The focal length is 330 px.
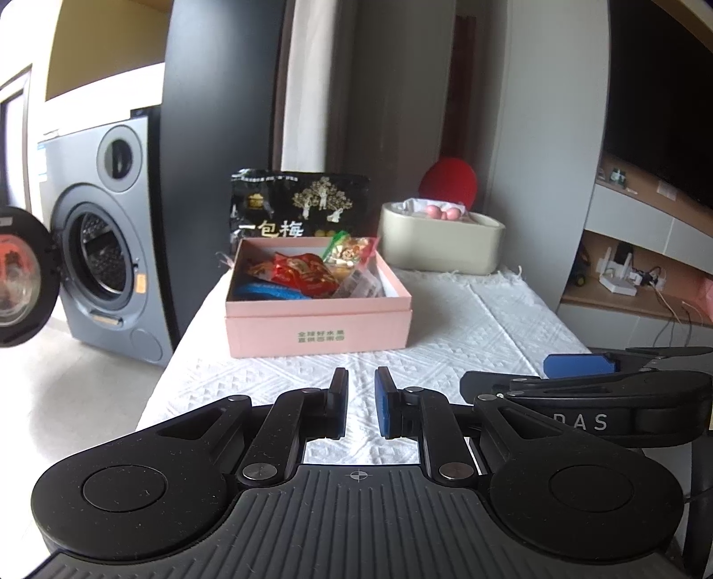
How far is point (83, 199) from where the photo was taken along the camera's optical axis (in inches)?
28.45

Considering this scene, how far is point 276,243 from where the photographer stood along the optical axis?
19.10 inches

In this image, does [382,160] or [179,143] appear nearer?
[179,143]

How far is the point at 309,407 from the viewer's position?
0.099 metres

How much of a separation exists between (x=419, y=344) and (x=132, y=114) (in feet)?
2.844

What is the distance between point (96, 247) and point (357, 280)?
1.022m

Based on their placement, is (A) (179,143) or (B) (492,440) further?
(A) (179,143)

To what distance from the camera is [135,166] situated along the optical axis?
26.51 inches

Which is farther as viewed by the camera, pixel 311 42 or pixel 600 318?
pixel 600 318

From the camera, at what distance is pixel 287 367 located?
332 millimetres

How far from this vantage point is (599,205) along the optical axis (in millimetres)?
1036

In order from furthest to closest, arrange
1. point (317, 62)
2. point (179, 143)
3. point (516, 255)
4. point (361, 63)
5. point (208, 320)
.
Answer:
point (516, 255)
point (361, 63)
point (179, 143)
point (317, 62)
point (208, 320)

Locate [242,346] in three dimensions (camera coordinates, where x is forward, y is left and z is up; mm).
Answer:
(331, 119, -54)

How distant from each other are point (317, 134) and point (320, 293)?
35.0 centimetres

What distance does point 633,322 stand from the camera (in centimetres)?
123.7

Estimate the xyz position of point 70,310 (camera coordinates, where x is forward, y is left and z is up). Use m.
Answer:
(0.917, 1.089, -0.061)

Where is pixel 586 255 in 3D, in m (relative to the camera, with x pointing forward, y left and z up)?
(1.341, -1.118, 0.189)

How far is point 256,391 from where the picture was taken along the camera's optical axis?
0.298 meters

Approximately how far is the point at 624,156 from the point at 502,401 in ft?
5.062

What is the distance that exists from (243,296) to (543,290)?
4.061ft

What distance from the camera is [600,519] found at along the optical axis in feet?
0.123

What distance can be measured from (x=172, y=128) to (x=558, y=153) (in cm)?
122.6

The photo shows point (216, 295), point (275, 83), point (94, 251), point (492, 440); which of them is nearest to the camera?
point (492, 440)
